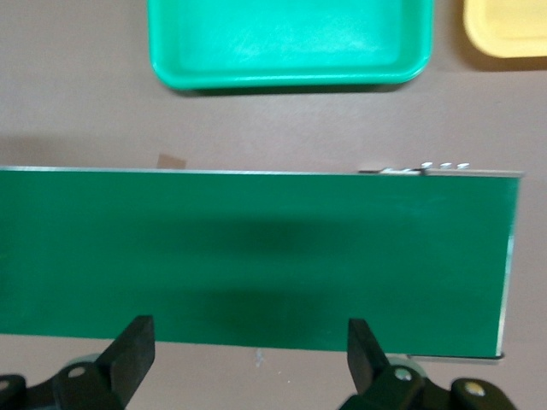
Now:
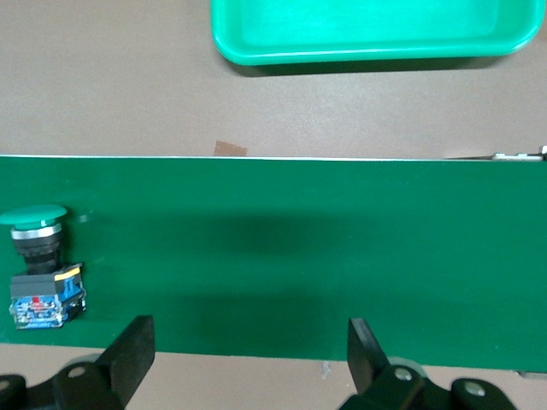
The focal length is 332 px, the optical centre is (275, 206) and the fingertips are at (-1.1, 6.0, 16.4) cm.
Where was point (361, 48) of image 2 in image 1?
[283, 74]
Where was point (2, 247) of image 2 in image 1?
out of view
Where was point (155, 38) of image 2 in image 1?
[103, 63]
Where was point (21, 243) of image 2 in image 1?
out of view
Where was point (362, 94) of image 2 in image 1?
[286, 113]
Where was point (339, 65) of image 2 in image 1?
[265, 88]
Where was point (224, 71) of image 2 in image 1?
[164, 92]
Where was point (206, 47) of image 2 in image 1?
[148, 71]
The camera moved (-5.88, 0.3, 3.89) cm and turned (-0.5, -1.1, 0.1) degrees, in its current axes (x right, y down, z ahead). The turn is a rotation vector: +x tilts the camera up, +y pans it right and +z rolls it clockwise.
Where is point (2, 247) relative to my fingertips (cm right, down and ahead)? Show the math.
Same point in image 1: out of view, so can't triangulate
Depth ≈ 25.2 cm
Right of the camera ≈ -21.0 cm
Down from the camera ≈ 3.1 cm
From the fingertips = (right, down, depth) − fingertips = (-21.0, 3.1, 25.2) − (-1.1, 6.0, 16.4) = (-19.9, -2.9, 8.8) cm
Between the fingers? no
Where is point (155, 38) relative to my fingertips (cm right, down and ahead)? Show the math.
Same point in image 1: (103, 63)
Lens distortion: small
Corrected for the turn = (103, 63) rotated by (0.5, 1.1, -0.1) degrees = (110, 61)
Shift in x = 110 − 155 = -45 px
Pixels from centre = 110 − 275 = -165 px
Depth = (focal length × move right − pixels from centre × move ahead) ÷ shift = (332 × (-5.88) − (-165) × 3.89) ÷ (-45) = (-1952.16 − (-641.85)) ÷ (-45) = -1310.31 ÷ (-45) = 29.1 cm
Right of the camera ≈ -10.7 cm
Down from the camera ≈ -14.9 cm
From the fingertips = (right, down, depth) − fingertips = (-10.7, -14.9, 29.1) − (-1.1, 6.0, 16.4) = (-9.6, -20.9, 12.7) cm
Between the fingers? no
